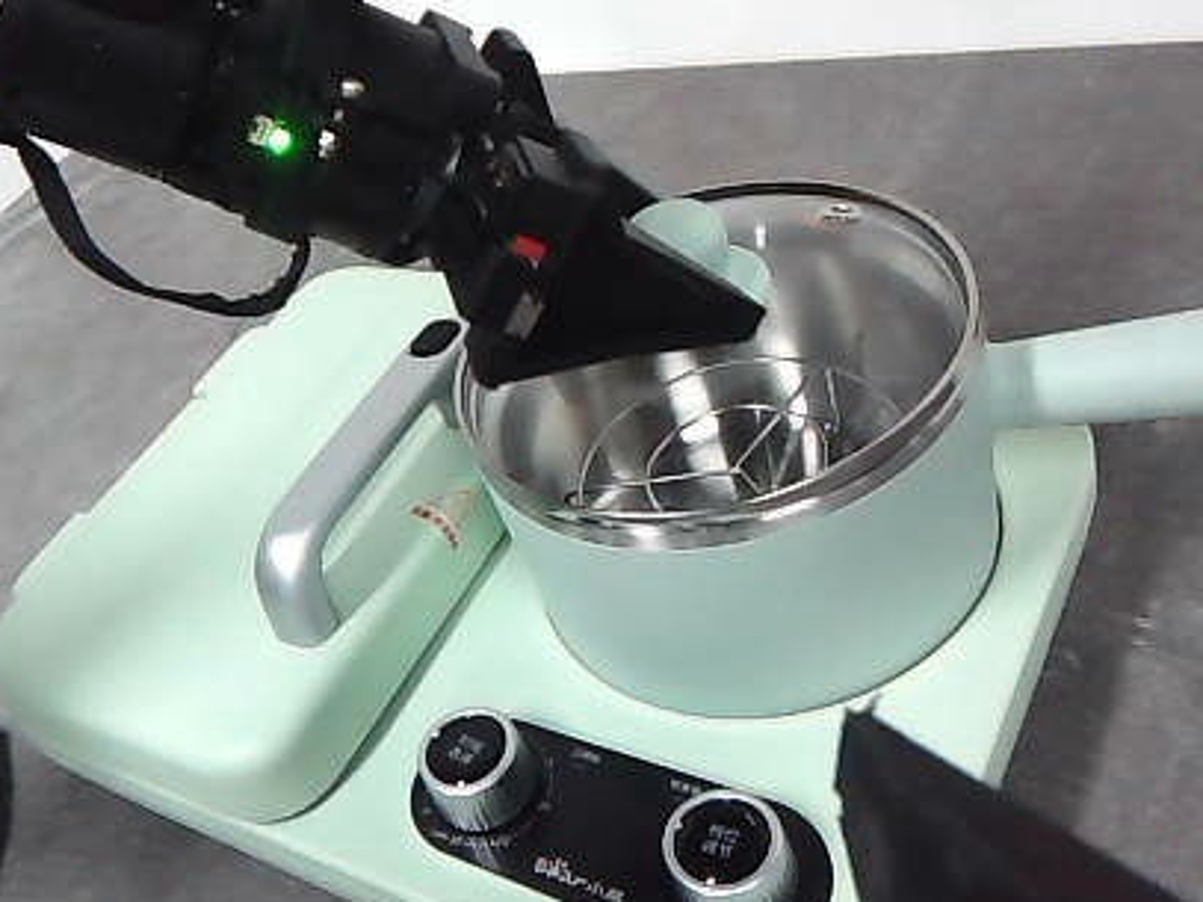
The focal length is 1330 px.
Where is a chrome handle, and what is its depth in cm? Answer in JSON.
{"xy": [291, 581], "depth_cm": 43.7}
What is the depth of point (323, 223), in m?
0.351
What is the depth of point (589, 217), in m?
0.357
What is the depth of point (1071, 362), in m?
0.382
